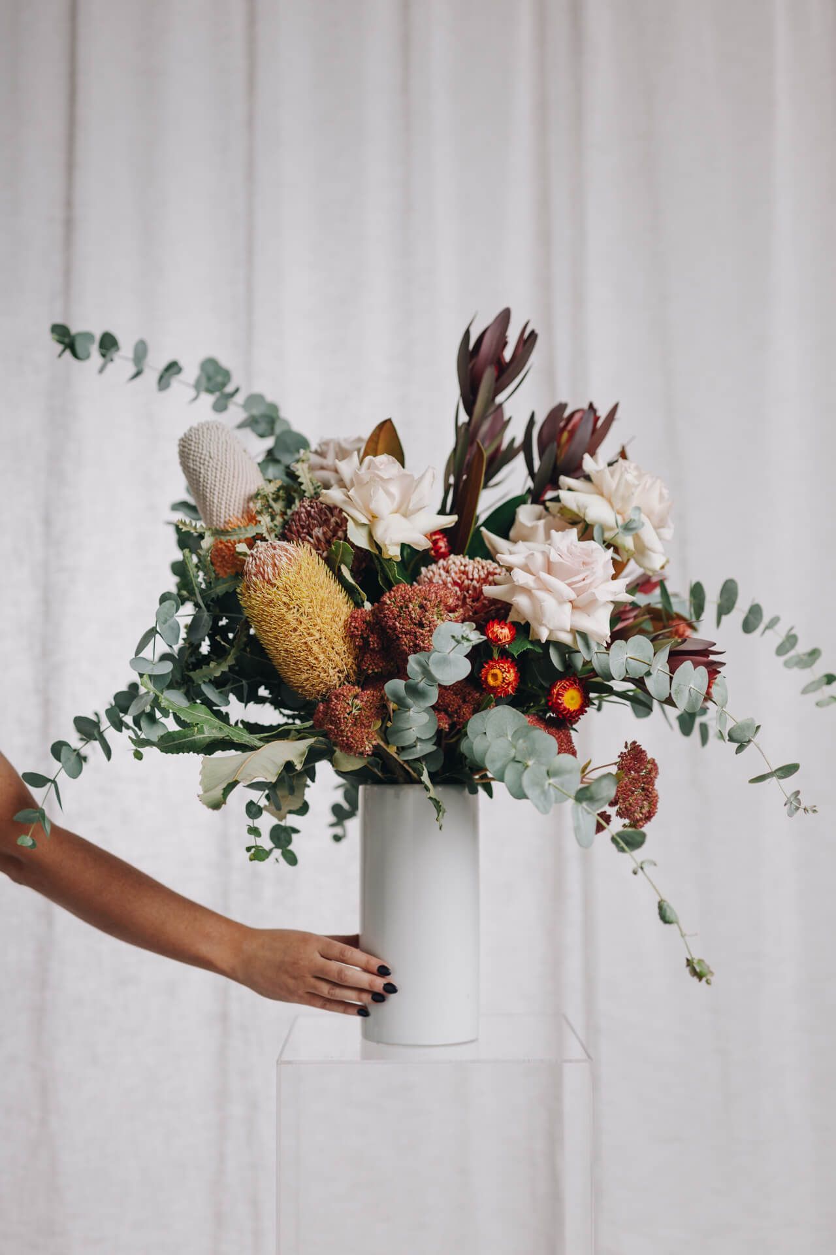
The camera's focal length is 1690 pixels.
**From the camera's point of view, is the white ceramic vase at [420, 912] or pixel [535, 778] farther away?**
the white ceramic vase at [420, 912]

**From the camera's point of view, is pixel [503, 736] or the white banksia cone farther away?**
the white banksia cone

**Is the camera more than 0.7 meters away from the cream rose at [560, 587]?**
yes

**Distance between the white ceramic vase at [420, 912] and the cream rose at [560, 587] please
[m]**
0.38 meters

**Between pixel [503, 736] and the yellow banksia flower at [300, 616], how far is it, in m?**
0.23 meters

**Is the yellow banksia flower at [300, 616] less than 2 meters away from where the picture was taken?**
yes

